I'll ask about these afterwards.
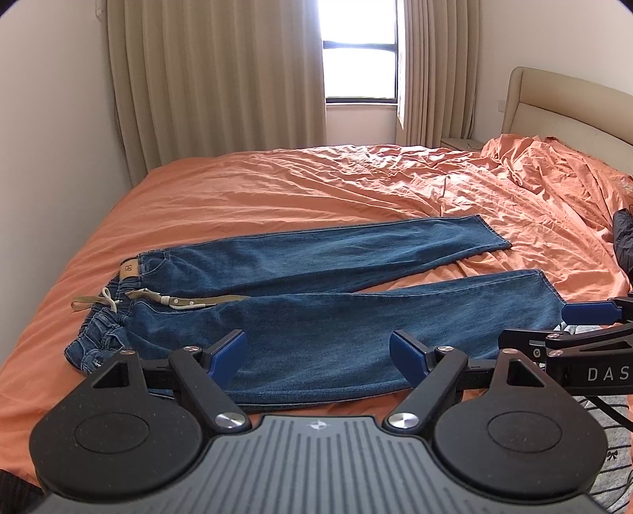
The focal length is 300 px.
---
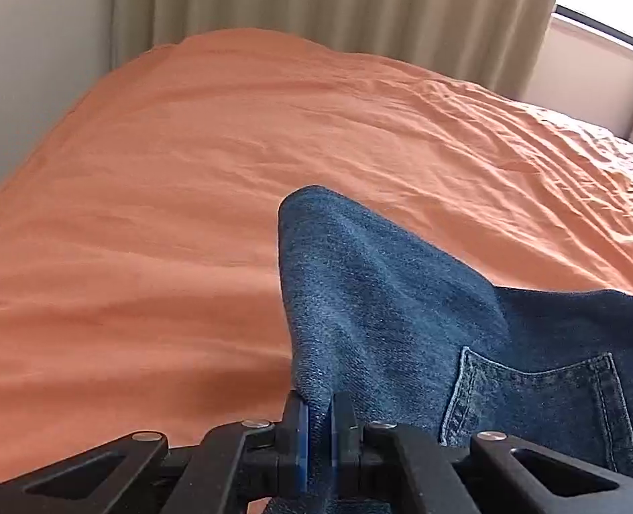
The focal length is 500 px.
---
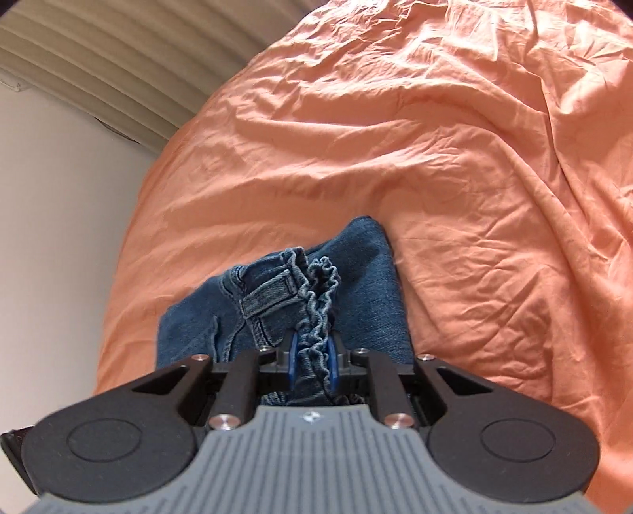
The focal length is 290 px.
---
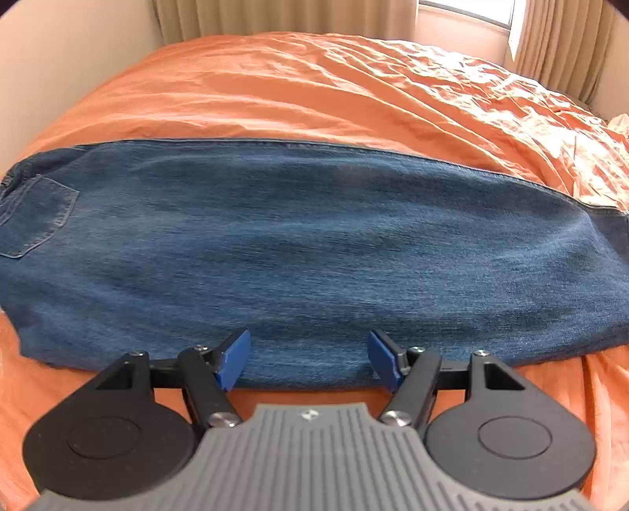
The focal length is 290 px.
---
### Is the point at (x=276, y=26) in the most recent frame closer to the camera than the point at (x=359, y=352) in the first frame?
Nope

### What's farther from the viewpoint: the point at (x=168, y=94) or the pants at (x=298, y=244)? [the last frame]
point at (x=168, y=94)

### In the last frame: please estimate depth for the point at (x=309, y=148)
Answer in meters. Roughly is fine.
0.29

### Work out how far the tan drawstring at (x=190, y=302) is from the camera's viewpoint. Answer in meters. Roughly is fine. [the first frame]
0.51

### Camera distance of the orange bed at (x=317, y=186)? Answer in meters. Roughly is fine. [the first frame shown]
0.96

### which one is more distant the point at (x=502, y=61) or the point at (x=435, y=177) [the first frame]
point at (x=502, y=61)

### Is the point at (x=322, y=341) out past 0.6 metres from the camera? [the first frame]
Nope

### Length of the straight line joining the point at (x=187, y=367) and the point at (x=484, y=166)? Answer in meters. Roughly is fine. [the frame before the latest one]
0.22

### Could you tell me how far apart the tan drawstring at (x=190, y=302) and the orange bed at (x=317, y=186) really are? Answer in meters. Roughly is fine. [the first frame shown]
0.60

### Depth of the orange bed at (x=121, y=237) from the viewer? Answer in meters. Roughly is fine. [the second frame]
0.47

